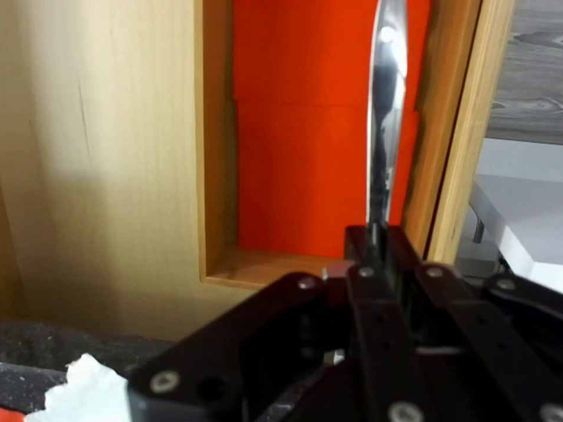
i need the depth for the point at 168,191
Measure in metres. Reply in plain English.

0.369 m or so.

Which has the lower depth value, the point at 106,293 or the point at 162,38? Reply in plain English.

The point at 162,38 is closer to the camera.

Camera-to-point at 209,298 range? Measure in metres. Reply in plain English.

Roughly 0.404 m.

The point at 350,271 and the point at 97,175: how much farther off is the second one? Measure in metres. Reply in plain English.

It's 0.246 m farther away.

